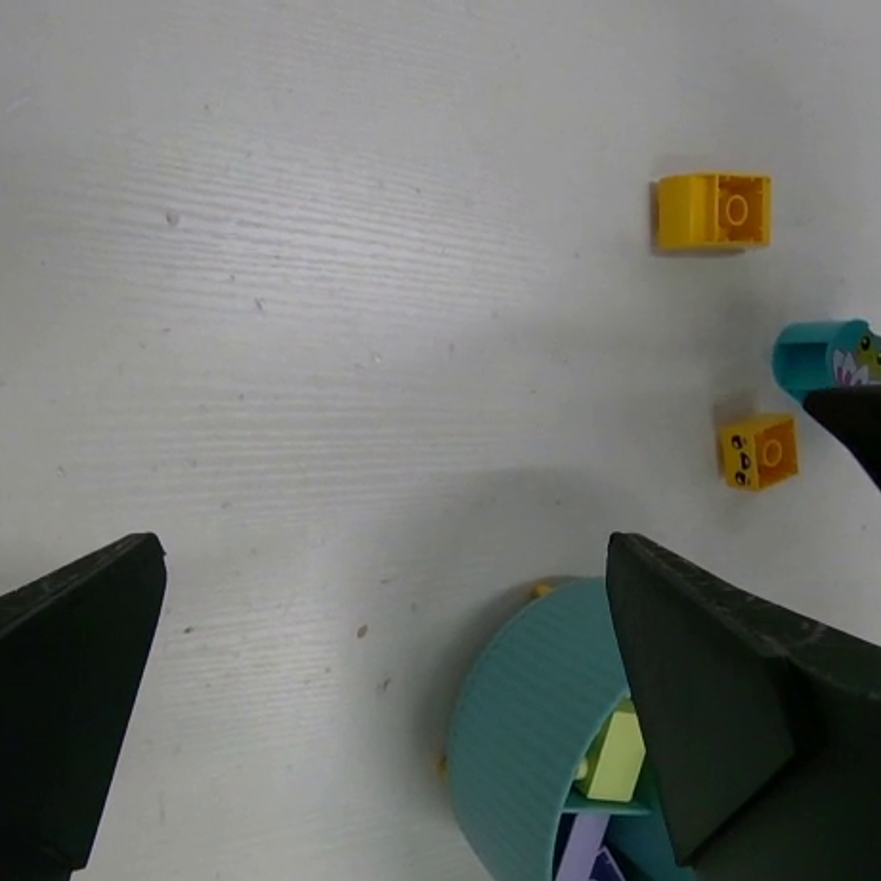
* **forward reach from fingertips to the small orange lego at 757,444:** 0.16 metres.
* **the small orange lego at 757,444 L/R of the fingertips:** Right.
